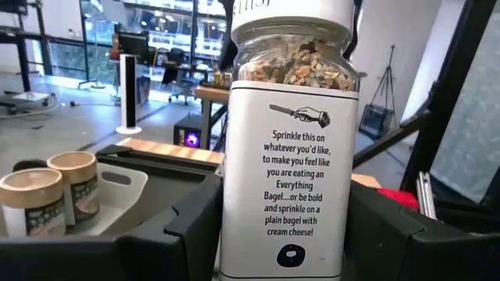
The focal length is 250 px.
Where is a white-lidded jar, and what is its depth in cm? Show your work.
Position in the image: (294, 97)
Edge pixels: (226, 136), (353, 143)
Span in the image = √((353 - 226)² + (143 - 136)²) = 127 px
True span ≈ 4.1 cm
Depth = focal length × true span / span in the image = 250 × 4.1 / 127 = 8.1 cm
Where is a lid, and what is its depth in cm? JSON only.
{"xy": [32, 186], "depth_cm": 29.4}
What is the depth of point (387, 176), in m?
2.876
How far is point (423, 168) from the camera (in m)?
0.535
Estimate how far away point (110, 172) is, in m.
0.435
